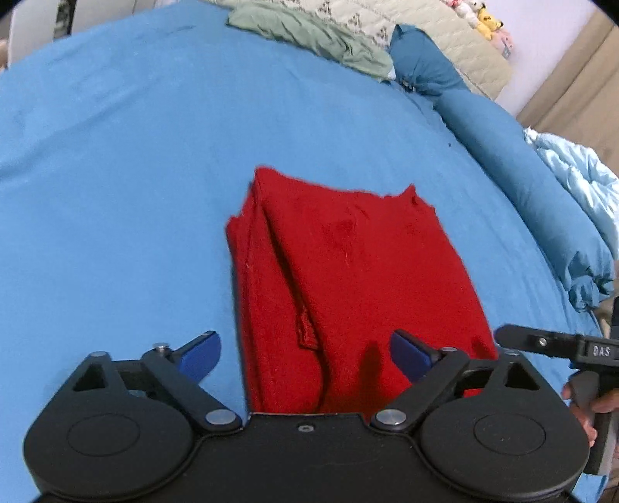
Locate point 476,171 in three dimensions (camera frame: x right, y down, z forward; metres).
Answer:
(0.479, -0.266, 0.671)

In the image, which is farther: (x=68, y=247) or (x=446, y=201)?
(x=446, y=201)

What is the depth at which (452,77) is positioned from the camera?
3.423 ft

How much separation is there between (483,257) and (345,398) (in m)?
0.344

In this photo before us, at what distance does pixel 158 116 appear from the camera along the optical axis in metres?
0.238

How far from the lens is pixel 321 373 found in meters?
0.145

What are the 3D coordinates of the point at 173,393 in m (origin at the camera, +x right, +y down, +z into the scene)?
(-0.037, 0.035, 0.068)

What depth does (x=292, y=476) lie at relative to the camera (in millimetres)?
44

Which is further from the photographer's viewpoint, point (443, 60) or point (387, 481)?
point (443, 60)

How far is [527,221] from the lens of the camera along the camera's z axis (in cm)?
59.0

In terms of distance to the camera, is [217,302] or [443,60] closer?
[217,302]

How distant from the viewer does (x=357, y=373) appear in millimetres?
138

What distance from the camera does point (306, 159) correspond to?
0.298m

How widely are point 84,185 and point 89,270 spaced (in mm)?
76

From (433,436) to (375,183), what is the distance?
0.318 meters

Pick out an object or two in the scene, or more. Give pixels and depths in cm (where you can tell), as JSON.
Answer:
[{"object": "red cloth", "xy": [348, 271]}, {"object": "blue pillow", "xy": [522, 174], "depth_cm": 60.7}, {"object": "blue bed sheet", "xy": [115, 174], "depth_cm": 17.6}, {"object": "green garment", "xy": [309, 35], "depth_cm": 74.7}, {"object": "quilted cover", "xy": [444, 42], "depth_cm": 102.1}]

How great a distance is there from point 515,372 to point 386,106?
2.426ft

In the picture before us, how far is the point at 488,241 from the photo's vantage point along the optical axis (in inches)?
16.25
